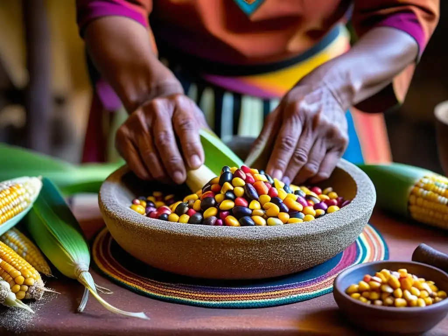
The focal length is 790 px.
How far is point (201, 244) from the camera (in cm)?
79.8
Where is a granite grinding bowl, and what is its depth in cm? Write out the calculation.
Location: (235, 240)
Edge pixels: (112, 233), (360, 231)
Apparent size = sqrt((360 - 112)^2 + (233 - 231)^2) = 248 px
True size ≈ 25.8 cm
Distance from the camera = focal length * true size / apparent size = 790 * 25.8 / 248 = 82.2 cm
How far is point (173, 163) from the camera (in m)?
0.977
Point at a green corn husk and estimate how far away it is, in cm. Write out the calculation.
Location: (65, 242)
Edge pixels: (42, 180), (123, 315)
Apparent size = sqrt((123 - 42)^2 + (315 - 180)^2) = 157 px
True size ≈ 18.1 cm
Distance from the camera = focal length * true size / apparent size = 790 * 18.1 / 157 = 91.1 cm
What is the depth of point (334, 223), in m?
0.817
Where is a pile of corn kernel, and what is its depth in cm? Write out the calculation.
Location: (243, 201)
Edge pixels: (130, 207), (349, 200)
Apparent size = sqrt((349 - 130)^2 + (207 - 200)^2) = 219 px
True size ≈ 24.6 cm
Distance from the camera = focal length * true size / apparent size = 790 * 24.6 / 219 = 88.7 cm
